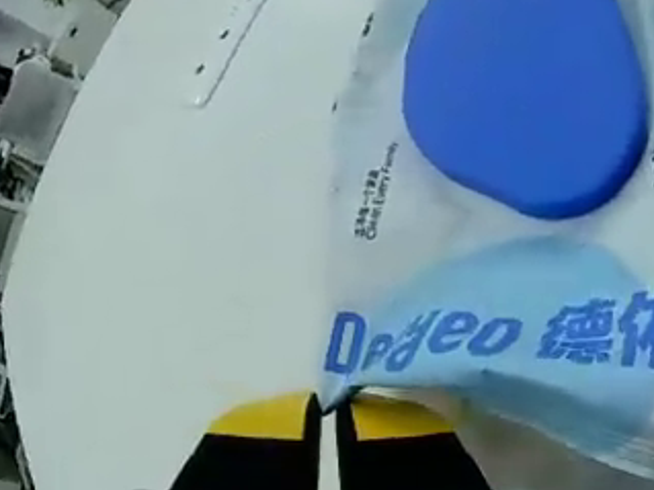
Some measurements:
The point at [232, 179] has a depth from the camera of 24 cm.
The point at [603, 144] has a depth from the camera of 9 cm.
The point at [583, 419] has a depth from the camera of 7 cm.
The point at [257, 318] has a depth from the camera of 19 cm.
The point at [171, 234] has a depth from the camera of 27 cm.
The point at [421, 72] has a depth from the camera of 13 cm.
